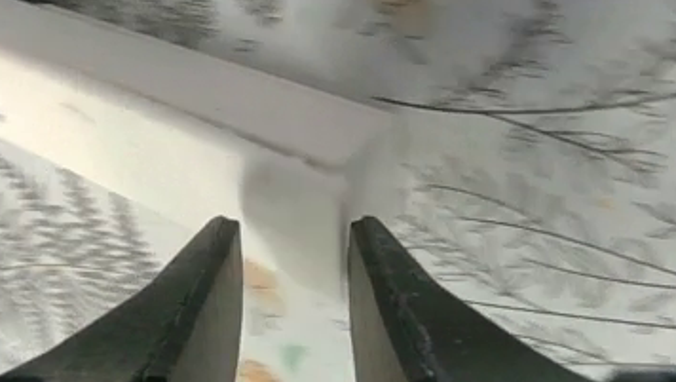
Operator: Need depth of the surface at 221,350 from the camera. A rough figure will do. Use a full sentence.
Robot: The image puts the surface at 221,350 at a depth of 118 millimeters.
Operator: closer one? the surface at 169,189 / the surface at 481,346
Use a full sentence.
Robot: Of the surface at 169,189 and the surface at 481,346, nearest the camera position is the surface at 481,346.
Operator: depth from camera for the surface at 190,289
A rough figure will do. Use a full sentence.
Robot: The surface at 190,289 lies at roughly 106 millimeters from the camera.
